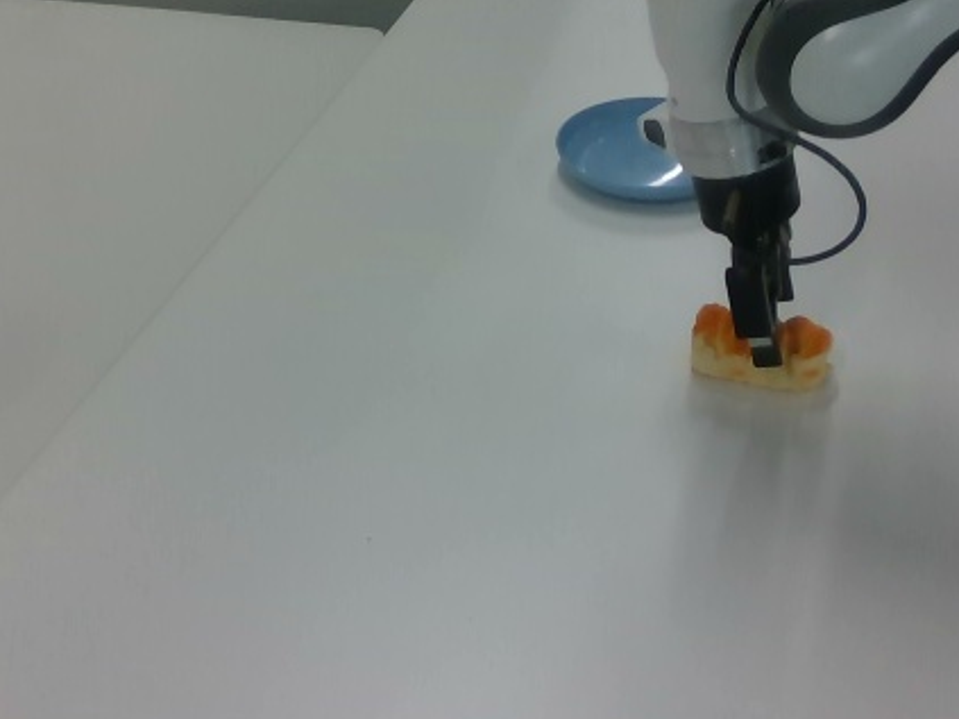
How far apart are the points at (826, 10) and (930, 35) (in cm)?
6.3
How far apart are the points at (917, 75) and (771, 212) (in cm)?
19.1
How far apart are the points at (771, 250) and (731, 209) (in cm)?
5.7
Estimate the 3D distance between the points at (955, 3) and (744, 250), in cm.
26.7
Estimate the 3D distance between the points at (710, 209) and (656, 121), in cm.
8.1
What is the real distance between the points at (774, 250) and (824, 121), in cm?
19.8
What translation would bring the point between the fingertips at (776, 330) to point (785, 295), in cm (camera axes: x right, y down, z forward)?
1.6, -2.9, 2.8
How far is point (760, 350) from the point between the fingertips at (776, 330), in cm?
6.1
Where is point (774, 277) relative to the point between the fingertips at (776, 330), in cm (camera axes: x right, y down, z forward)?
-2.2, -3.9, -6.7
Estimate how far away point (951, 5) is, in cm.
82.9
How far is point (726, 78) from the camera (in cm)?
97.1
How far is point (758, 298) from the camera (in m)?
1.034
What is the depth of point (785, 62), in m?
0.871
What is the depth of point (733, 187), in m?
1.030
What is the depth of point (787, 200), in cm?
103.3
